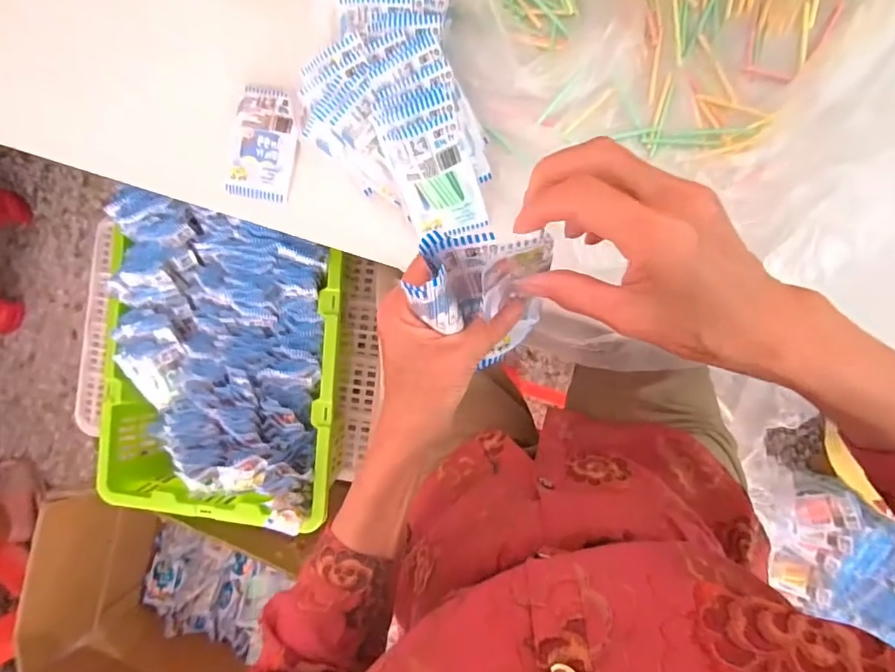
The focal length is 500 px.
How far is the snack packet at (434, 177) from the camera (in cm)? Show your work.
Endpoints: (419, 118), (452, 231)
Real size ≈ 10.0 cm
Size in pixels = √((452 - 419)² + (231 - 118)²) = 118 px
Distance = focal length · real size / size in pixels = 500 · 10.0 / 118 = 42.4 cm
